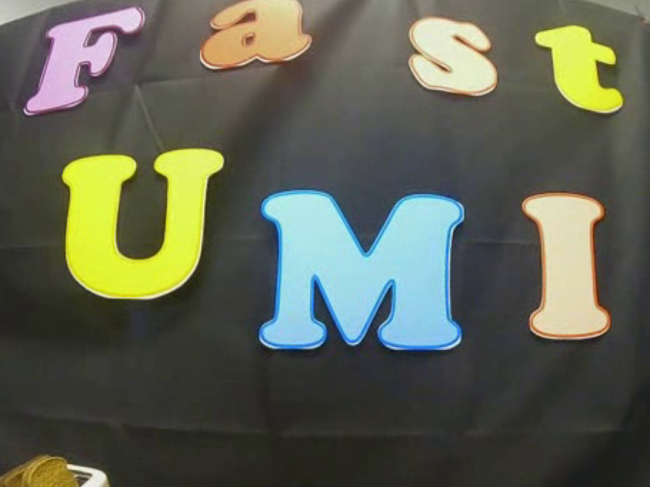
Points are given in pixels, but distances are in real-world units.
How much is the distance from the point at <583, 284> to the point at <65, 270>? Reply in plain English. The 3D distance between the point at <583, 284> and the point at <65, 270> comes to 38.7 in.
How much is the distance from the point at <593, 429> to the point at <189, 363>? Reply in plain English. The 3D distance between the point at <593, 429> and the point at <189, 363> comes to 29.9 in.
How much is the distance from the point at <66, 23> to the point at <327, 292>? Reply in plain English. The 3D distance between the point at <66, 23> and the point at <327, 292> comes to 39.0 in.
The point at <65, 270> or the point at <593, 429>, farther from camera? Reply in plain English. Given the point at <65, 270> and the point at <593, 429>, the farther one from the lens is the point at <65, 270>.
